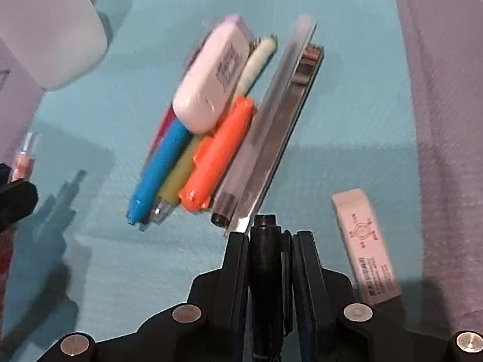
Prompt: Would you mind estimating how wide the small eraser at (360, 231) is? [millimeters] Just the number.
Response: 16

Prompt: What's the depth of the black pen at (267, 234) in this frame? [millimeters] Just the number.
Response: 118

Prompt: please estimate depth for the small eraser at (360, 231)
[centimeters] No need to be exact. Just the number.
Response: 15

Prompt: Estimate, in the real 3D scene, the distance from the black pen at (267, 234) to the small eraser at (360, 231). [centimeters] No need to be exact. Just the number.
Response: 5

